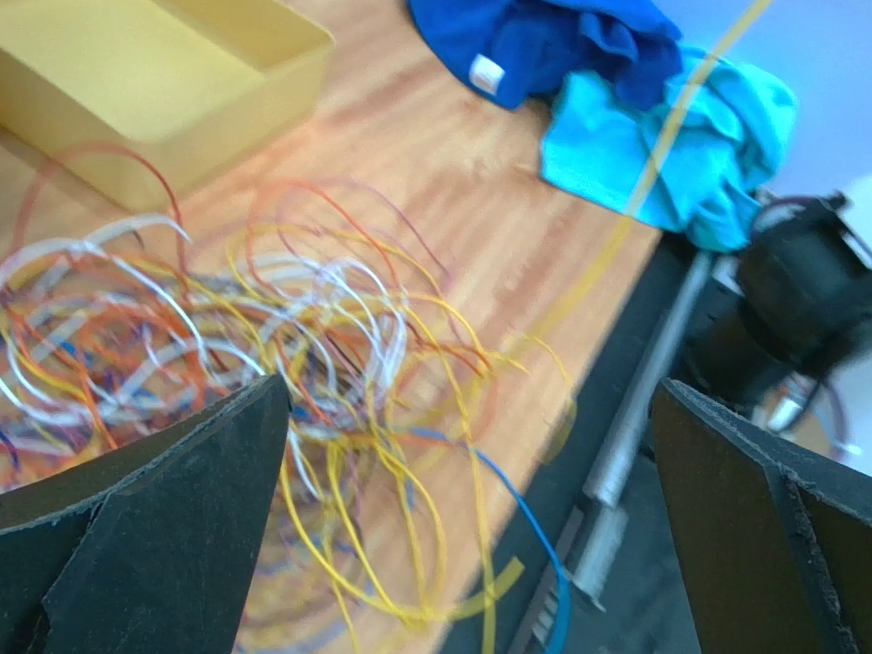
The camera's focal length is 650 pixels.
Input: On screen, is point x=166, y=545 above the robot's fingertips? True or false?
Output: False
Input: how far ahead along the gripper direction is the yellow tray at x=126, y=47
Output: Approx. 351 millimeters
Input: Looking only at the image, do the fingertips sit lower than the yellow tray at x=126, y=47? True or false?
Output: True
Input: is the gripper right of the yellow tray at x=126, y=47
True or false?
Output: True
